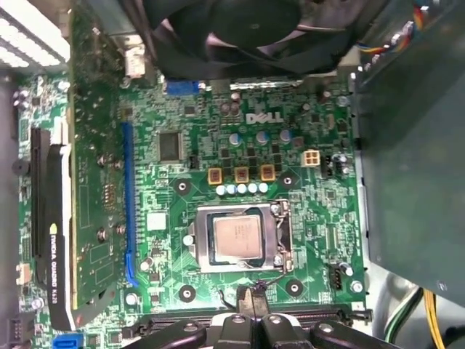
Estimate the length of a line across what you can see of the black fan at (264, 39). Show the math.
Actual size ≈ 9.3 cm
Opposite edges: (144, 39), (354, 39)
Size in pixels = 354 − 144 = 210 px
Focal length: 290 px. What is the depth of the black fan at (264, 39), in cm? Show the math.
Depth = focal length × actual size / size in pixels = 290 × 9.3 / 210 = 12.8 cm
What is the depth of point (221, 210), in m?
0.202
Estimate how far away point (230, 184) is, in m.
0.204
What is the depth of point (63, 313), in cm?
13.2
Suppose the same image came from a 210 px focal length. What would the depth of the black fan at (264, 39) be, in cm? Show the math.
Depth = focal length × actual size / size in pixels = 210 × 9.3 / 210 = 9.3 cm
